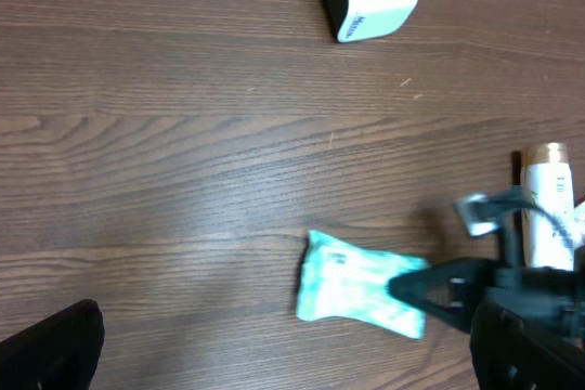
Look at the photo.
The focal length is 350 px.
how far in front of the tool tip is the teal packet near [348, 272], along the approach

214 mm.

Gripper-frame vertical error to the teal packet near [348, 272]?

152 mm down.

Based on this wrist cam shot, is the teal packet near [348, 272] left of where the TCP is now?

No.

